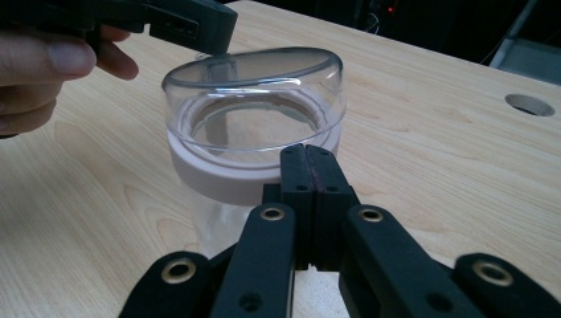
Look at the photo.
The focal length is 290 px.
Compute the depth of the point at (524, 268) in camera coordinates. About 18.2 centimetres
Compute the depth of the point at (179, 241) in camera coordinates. About 18.6 centimetres
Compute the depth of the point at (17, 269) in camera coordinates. About 16.9 centimetres
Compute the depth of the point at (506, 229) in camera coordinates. About 20.3 centimetres
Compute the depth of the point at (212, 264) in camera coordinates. About 6.3 centimetres
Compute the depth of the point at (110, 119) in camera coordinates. About 28.2 centimetres
